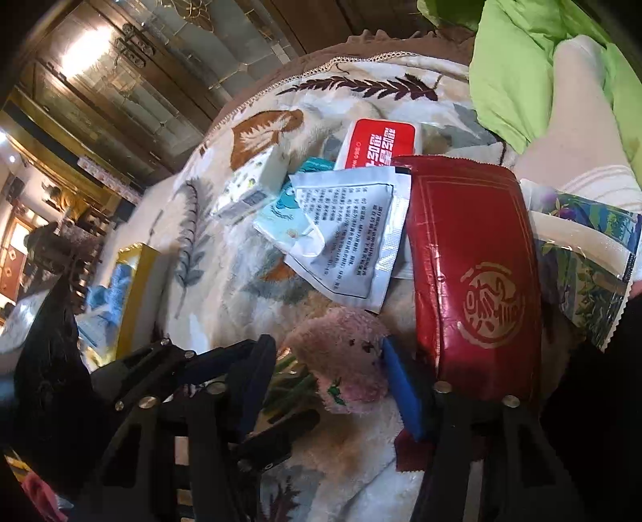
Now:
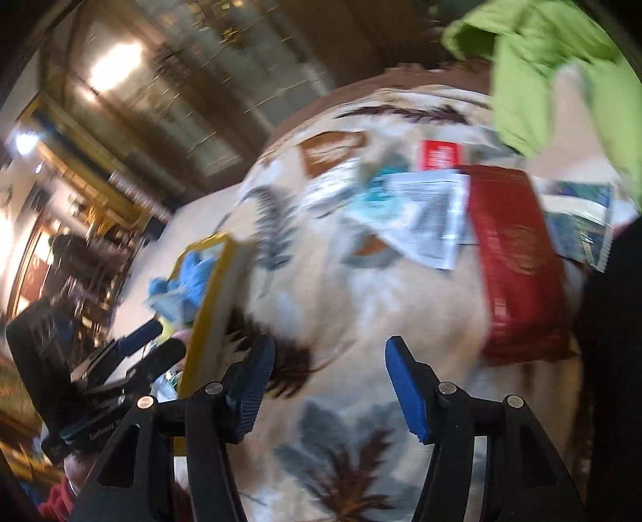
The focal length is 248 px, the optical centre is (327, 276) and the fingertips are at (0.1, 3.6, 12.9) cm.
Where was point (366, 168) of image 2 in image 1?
[288, 159]
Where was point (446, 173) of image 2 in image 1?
[379, 172]
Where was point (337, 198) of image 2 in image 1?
[243, 203]
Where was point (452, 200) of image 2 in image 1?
[381, 213]
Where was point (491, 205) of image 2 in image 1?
[438, 225]
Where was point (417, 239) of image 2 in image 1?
[329, 269]
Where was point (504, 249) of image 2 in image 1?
[451, 303]
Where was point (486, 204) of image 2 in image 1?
[430, 222]
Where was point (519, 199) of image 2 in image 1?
[493, 215]
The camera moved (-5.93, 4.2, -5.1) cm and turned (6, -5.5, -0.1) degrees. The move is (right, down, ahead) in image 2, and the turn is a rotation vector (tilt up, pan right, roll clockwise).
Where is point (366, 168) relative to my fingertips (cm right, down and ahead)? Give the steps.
In image 1: (288, 159)
Lens distortion: too large to triangulate
Depth: about 25.3 cm
Right of the camera: about 4.3 cm
Down from the camera: about -12.0 cm
Offset = (right, down, depth) - fingertips = (4.3, -12.0, 25.3) - (0.1, 3.6, 12.9) = (4.2, -15.6, 12.4) cm
Would closing now pinch that exact spot? no
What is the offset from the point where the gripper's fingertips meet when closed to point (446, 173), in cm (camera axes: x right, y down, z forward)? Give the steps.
In image 1: (379, 172)
Lens distortion: too large to triangulate
Depth: about 17.3 cm
Right of the camera: about 9.8 cm
Down from the camera: about -8.4 cm
Offset = (right, down, depth) - fingertips = (9.8, -8.4, 17.3) - (0.1, 3.6, 12.9) = (9.7, -12.0, 4.4) cm
Would closing now pinch that exact spot? no
